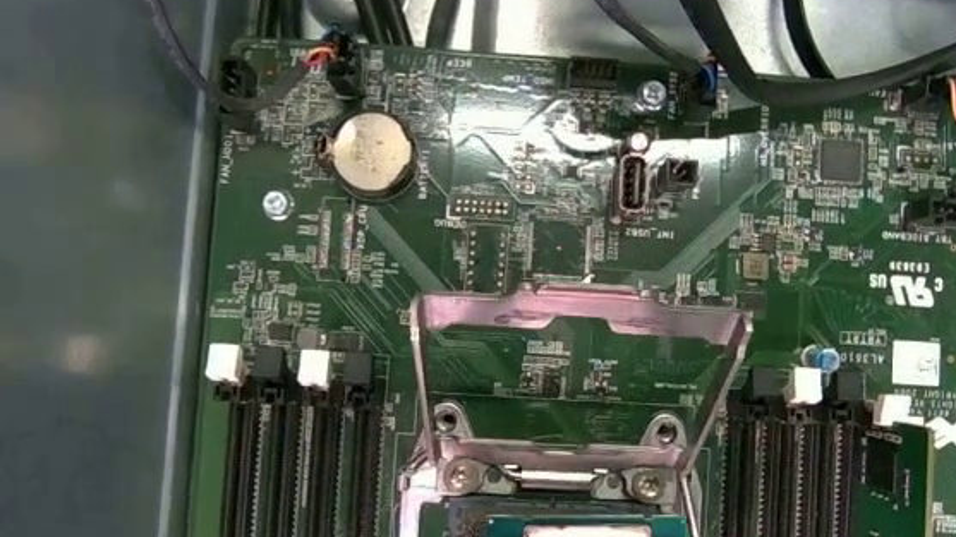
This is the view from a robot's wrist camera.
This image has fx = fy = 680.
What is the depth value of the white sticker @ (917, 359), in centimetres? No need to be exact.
Its depth is about 18 cm.
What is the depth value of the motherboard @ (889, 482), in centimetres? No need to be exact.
Its depth is about 16 cm.
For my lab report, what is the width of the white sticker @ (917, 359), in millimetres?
Probably around 13 mm.
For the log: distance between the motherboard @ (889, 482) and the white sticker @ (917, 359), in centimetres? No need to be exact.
Estimated: 4 cm.
